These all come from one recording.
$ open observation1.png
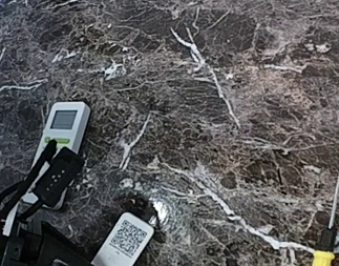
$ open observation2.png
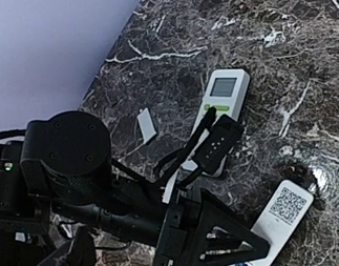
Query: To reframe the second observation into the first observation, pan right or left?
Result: right
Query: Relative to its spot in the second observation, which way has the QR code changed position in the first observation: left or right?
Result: left
